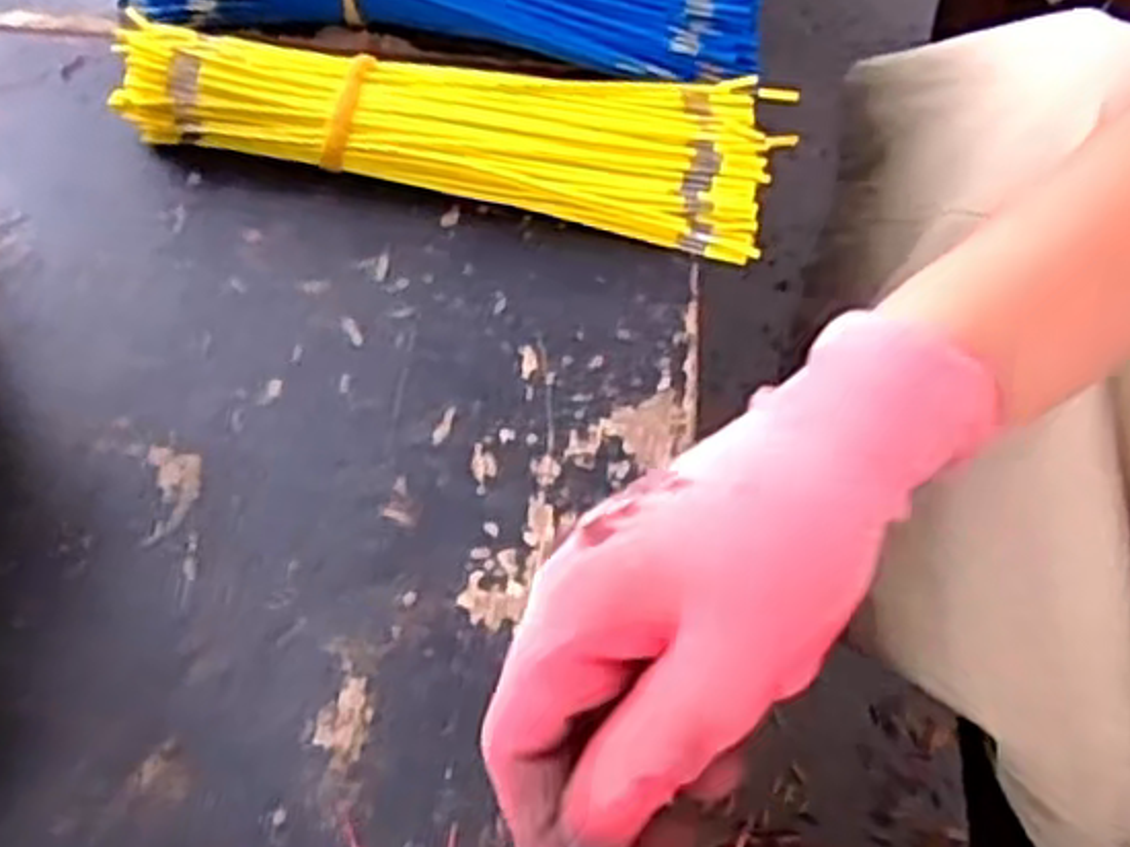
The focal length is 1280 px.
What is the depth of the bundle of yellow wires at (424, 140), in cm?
48.4
